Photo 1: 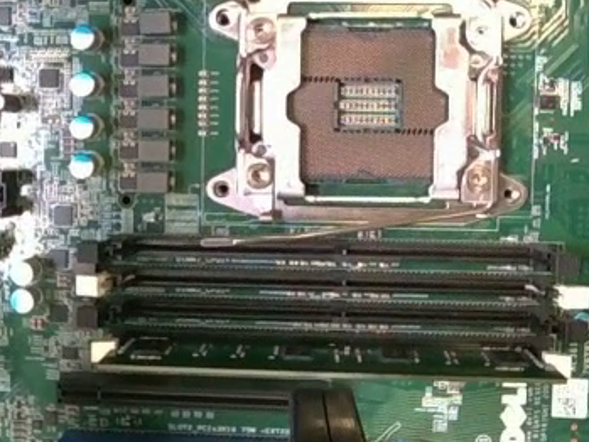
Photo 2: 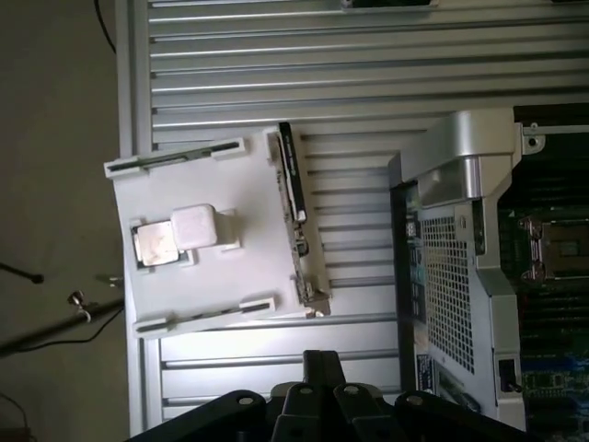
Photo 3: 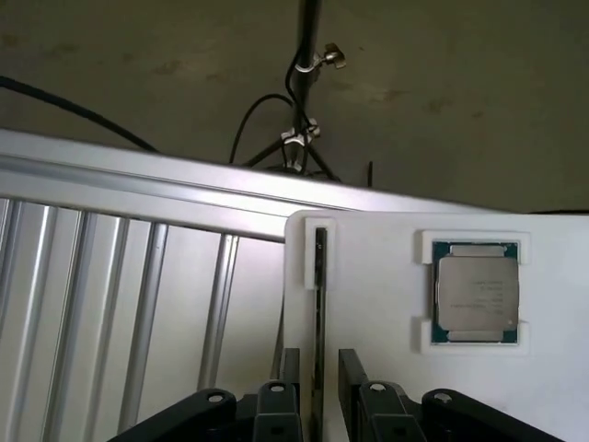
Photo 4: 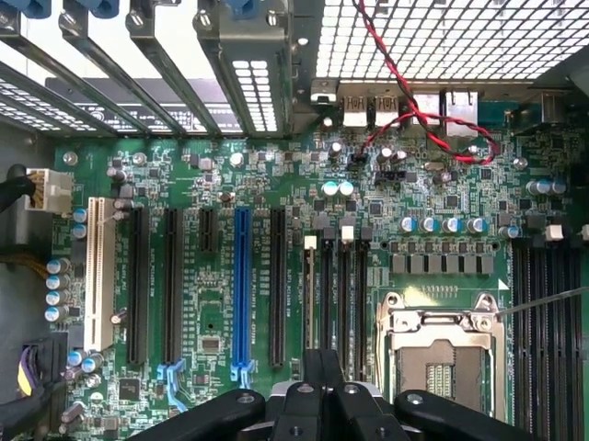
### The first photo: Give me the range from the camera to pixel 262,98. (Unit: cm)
About 21.2 cm.

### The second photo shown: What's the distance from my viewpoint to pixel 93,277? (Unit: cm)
About 126.3 cm.

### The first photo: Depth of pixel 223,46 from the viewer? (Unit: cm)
About 21.4 cm.

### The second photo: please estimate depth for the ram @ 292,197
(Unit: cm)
About 31.5 cm.

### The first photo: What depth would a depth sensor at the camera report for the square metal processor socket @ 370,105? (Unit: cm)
About 21.4 cm.

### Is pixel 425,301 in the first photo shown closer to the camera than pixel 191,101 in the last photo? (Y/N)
N.

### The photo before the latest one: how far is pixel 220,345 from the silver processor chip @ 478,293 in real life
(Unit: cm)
About 14.0 cm.

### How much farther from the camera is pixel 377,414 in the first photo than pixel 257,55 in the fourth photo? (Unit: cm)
10.9 cm.

